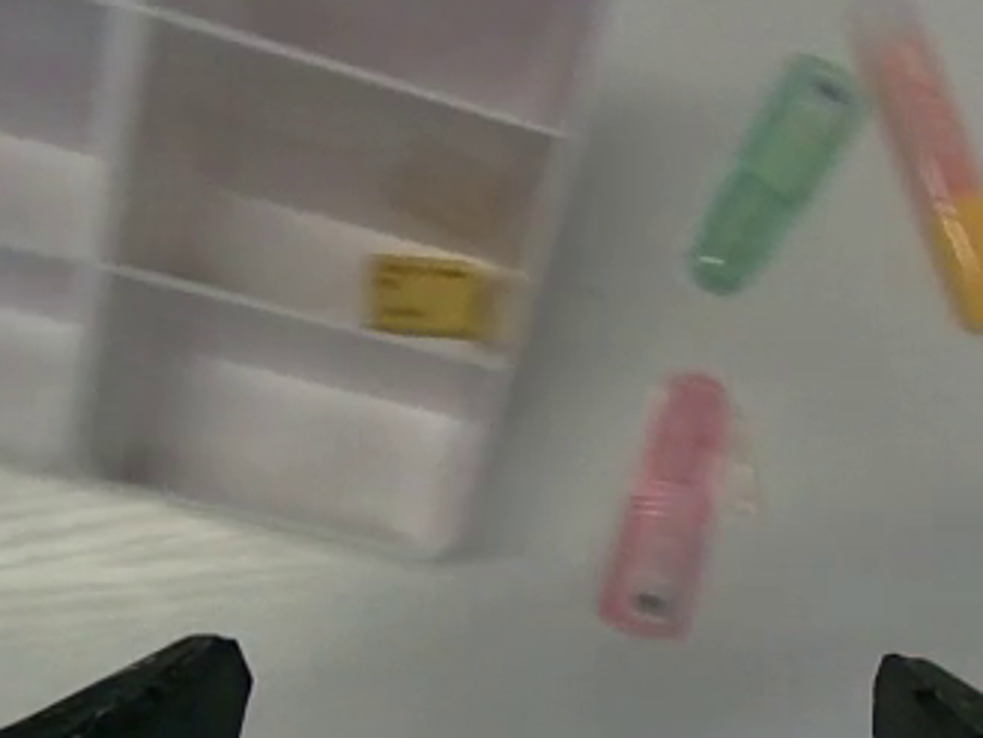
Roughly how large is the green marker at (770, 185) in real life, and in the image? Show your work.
Actual size ≈ 8.5 cm
Edge pixels: (711, 291), (838, 68)
Size in the image = √((838 - 711)² + (291 - 68)²) = 257 px
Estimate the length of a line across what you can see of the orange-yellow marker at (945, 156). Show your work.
Actual size ≈ 2.4 cm
Edge pixels: (903, 174), (972, 146)
Size in the image = √((972 - 903)² + (174 - 146)²) = 74 px
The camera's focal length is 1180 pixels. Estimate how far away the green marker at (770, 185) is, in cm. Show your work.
Depth = focal length · actual size / size in the image = 1180 · 8.5 / 257 = 39.0 cm
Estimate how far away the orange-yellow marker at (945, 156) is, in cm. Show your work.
Depth = focal length · actual size / size in the image = 1180 · 2.4 / 74 = 38.3 cm
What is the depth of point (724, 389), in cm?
38.4
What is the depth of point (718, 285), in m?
0.382
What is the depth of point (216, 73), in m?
0.265
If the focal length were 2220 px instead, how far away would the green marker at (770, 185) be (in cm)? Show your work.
Depth = focal length · actual size / size in the image = 2220 · 8.5 / 257 = 73.4 cm
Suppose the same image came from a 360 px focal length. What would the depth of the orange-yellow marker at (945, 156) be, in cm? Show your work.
Depth = focal length · actual size / size in the image = 360 · 2.4 / 74 = 11.7 cm
